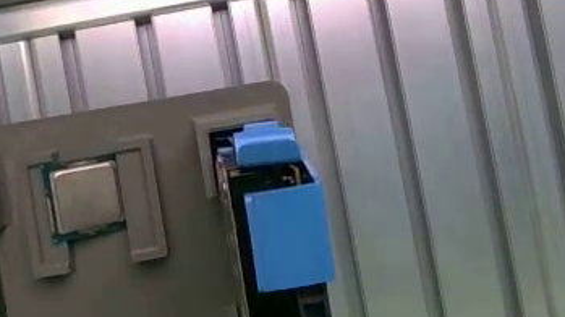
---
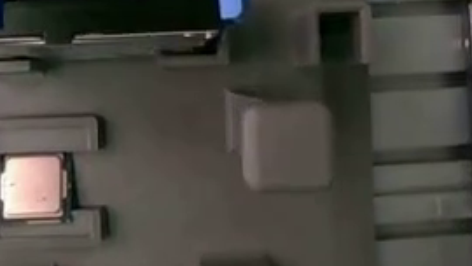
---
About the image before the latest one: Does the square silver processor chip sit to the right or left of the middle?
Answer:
left
